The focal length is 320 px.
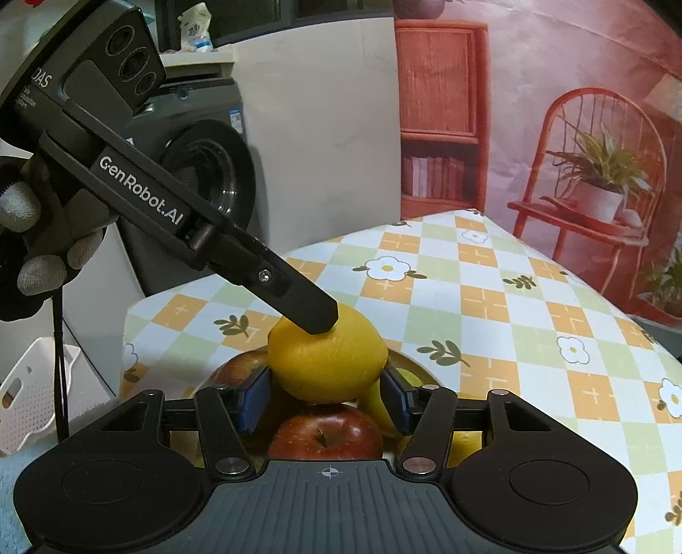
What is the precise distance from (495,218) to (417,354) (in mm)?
585

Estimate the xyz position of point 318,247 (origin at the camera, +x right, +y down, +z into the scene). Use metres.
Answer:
(-0.011, -0.069, 0.427)

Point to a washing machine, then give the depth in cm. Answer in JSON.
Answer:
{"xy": [205, 171], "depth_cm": 101.9}

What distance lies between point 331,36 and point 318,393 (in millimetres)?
1112

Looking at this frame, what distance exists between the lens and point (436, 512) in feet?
0.135

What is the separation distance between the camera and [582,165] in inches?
19.96

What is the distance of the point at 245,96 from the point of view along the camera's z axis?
3.287ft

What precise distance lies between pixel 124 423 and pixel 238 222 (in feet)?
3.598

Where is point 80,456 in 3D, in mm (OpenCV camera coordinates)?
(-53, 34, 47)

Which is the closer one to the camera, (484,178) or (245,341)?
(245,341)

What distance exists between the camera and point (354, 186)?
3.562 feet

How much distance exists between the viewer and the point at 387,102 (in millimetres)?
859

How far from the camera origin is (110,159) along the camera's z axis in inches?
2.86

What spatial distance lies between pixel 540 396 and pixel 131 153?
0.299m

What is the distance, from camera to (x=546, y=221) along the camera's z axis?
0.631 m

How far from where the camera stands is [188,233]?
91mm

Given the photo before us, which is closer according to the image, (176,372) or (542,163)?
(176,372)

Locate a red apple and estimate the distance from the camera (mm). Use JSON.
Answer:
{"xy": [326, 435], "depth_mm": 128}

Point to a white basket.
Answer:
(30, 392)

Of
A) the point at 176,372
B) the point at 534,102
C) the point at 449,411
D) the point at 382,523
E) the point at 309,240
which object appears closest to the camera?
the point at 382,523
